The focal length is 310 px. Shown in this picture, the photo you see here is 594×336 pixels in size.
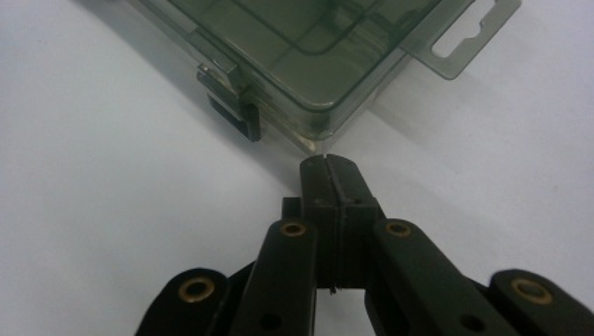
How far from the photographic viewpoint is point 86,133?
0.140 metres

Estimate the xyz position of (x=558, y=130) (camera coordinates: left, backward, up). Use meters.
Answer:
(-0.110, -0.127, 0.015)

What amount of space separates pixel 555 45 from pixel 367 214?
13.5cm

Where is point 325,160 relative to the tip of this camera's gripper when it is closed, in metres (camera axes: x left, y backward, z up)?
(-0.002, -0.003, 0.009)

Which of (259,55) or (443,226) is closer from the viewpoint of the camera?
(443,226)

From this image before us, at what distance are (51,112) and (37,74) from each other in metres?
0.024

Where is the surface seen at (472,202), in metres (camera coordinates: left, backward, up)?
(-0.070, -0.121, -0.014)

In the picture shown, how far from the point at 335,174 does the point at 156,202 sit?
81 mm

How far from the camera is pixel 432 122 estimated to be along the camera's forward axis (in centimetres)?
13.1

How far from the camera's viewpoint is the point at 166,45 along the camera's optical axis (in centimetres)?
15.0

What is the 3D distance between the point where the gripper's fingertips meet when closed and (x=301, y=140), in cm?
2.2

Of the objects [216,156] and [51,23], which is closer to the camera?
[216,156]

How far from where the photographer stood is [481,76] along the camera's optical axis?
0.445 feet

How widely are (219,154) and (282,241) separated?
0.074m

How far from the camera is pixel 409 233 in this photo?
7.1 centimetres

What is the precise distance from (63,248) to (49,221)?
0.046 ft

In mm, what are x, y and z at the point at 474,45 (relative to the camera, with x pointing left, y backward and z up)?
(-59, -100, 40)

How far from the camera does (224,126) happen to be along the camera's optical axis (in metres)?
0.136

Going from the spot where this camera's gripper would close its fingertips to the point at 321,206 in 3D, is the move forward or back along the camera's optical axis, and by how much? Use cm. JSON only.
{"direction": "back", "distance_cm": 3.5}

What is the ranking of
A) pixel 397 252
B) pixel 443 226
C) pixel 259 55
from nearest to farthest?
pixel 397 252
pixel 443 226
pixel 259 55

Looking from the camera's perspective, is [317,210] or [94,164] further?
[94,164]

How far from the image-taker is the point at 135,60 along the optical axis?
0.490 ft

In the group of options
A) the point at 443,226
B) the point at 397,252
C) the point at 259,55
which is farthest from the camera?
the point at 259,55

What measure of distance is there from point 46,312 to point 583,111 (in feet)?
0.770

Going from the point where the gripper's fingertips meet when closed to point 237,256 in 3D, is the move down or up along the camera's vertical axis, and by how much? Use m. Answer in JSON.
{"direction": "down", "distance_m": 0.029}

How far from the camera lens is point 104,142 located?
0.453 feet

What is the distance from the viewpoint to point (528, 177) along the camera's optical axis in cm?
12.2
